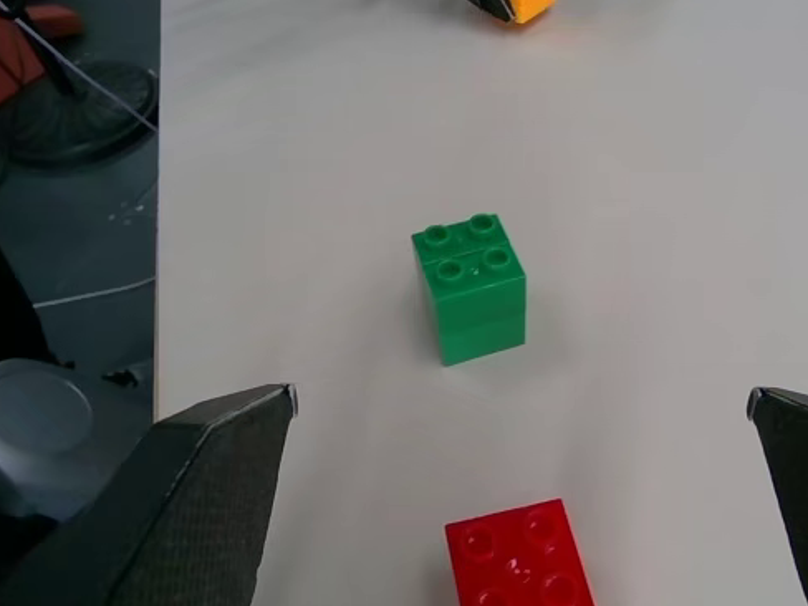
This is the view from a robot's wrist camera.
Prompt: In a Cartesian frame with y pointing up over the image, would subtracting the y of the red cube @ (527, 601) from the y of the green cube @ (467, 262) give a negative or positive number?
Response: positive

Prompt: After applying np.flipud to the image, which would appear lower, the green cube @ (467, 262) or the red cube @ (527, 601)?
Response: the green cube

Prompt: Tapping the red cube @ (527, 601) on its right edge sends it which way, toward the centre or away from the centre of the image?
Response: toward the centre

